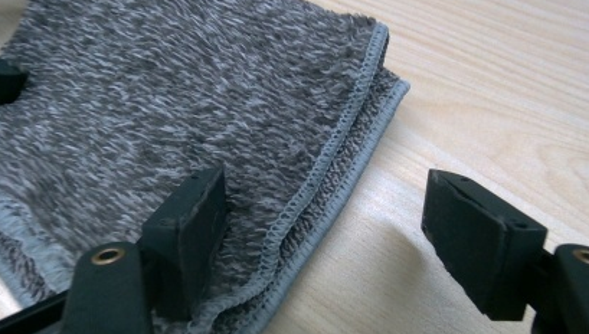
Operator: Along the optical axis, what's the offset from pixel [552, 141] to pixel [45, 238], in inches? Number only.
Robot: -1.9
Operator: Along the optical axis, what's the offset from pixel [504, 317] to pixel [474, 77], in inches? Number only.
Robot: 3.4
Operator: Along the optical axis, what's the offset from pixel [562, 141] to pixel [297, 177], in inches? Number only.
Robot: -1.1
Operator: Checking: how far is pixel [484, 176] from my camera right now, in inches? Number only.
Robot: 4.9
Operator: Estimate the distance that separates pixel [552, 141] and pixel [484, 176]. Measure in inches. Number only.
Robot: 1.6
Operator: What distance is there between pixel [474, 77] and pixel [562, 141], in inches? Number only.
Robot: 1.9
